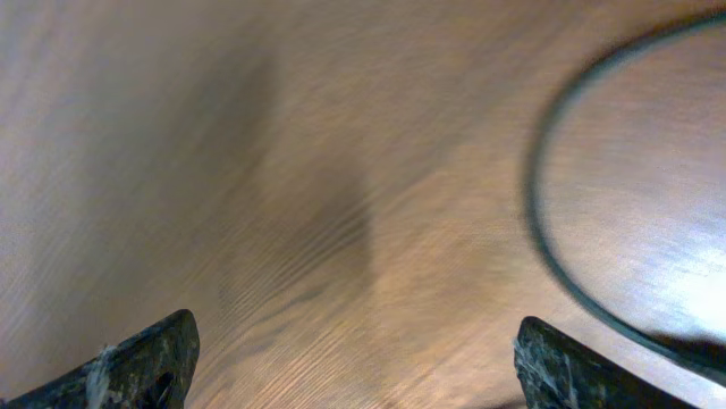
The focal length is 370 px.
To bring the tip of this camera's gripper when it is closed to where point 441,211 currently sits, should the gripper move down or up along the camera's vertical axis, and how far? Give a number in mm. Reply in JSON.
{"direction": "up", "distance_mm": 30}

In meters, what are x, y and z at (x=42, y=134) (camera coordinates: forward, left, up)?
(0.309, 0.269, 0.058)

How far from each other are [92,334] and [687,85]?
41.3cm

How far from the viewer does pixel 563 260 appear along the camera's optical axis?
0.183m

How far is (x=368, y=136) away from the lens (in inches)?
8.48

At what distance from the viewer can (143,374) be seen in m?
0.071

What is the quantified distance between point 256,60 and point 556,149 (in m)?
0.187

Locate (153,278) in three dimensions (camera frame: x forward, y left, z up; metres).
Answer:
(0.268, 0.151, -0.056)

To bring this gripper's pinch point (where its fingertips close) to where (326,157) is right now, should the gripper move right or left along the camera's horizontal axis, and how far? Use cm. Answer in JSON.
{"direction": "left", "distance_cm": 2.0}

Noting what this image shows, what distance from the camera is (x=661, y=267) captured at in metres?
0.169

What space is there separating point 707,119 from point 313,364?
23.8cm

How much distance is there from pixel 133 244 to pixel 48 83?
0.163m

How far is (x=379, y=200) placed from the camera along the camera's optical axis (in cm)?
21.3

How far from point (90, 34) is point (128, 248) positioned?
17.3 cm

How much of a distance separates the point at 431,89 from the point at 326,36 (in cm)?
7.4

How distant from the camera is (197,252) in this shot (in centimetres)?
25.5

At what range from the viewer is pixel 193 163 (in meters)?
0.256

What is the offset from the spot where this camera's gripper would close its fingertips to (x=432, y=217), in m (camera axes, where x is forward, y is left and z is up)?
(0.109, -0.040, 0.027)

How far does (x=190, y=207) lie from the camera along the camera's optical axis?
25.7cm

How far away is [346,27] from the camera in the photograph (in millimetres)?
220

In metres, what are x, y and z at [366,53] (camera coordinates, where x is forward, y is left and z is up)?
(0.216, -0.004, 0.087)

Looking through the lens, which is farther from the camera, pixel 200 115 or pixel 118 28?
pixel 118 28

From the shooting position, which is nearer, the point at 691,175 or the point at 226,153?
the point at 691,175

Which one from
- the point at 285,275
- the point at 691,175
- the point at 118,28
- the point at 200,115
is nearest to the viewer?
the point at 691,175

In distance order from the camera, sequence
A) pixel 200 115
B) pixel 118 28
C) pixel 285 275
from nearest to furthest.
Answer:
pixel 285 275 → pixel 200 115 → pixel 118 28

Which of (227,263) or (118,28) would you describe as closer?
(227,263)

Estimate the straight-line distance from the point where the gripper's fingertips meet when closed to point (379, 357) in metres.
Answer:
0.131
